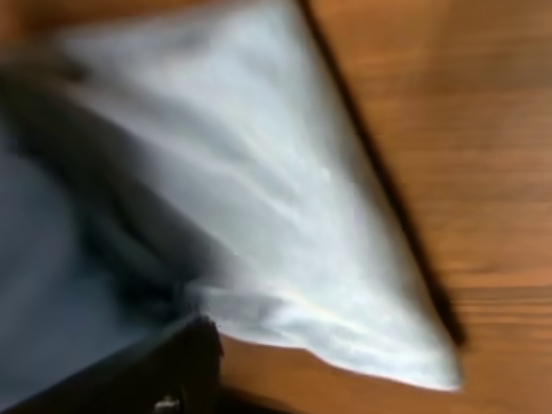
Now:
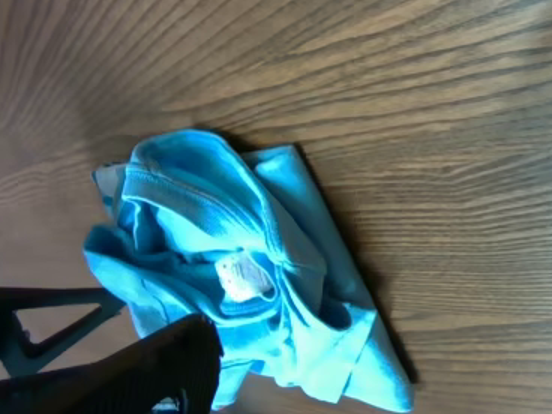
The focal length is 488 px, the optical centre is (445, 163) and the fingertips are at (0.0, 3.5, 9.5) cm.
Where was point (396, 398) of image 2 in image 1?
[442, 373]
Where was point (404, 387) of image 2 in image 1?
[451, 359]
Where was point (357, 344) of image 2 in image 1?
[386, 311]
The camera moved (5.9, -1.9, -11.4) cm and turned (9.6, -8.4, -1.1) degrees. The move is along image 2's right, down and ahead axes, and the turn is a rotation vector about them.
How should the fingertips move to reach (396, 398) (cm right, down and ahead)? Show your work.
Match in image 1: (442, 373)
Lens distortion: small
With the camera's turn undone = (442, 373) rotated by (-9.6, 8.4, 1.1) degrees = (512, 482)
Shift in x = 512 - 396 = 116 px
Pixels from centre = 512 - 445 = 67 px
Depth = (focal length * move right - pixels from centre * move ahead) / shift = (488 * 5.9 - 67 * (-11.4)) / 116 = (2879.2 - (-763.8)) / 116 = 3643 / 116 = 31.4 cm
Right of the camera = (x - centre x) * depth / focal length = (396 - 445) * 31.4 / 488 = -3.2 cm
Down from the camera = (y - centre y) * depth / focal length = (398 - 163) * 31.4 / 488 = 15.1 cm
Offset = (right, down, depth) - fingertips = (-3.2, 15.1, 31.4) - (0.0, 3.5, 9.5) = (-3.2, 11.6, 21.9) cm
Between the fingers? no
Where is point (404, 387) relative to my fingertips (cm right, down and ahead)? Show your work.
Match in image 1: (451, 359)
Lens distortion: small
With the camera's turn undone = (451, 359) rotated by (-9.6, 8.4, 1.1) degrees = (522, 466)
Shift in x = 522 - 404 = 118 px
Pixels from centre = 522 - 445 = 77 px
Depth = (focal length * move right - pixels from centre * move ahead) / shift = (488 * 5.9 - 77 * (-11.4)) / 118 = (2879.2 - (-877.8)) / 118 = 3757 / 118 = 31.8 cm
Right of the camera ~ -2.7 cm
Down from the camera ~ 14.8 cm
Offset = (right, down, depth) - fingertips = (-2.7, 14.8, 31.8) - (0.0, 3.5, 9.5) = (-2.7, 11.3, 22.3) cm
Between the fingers? no
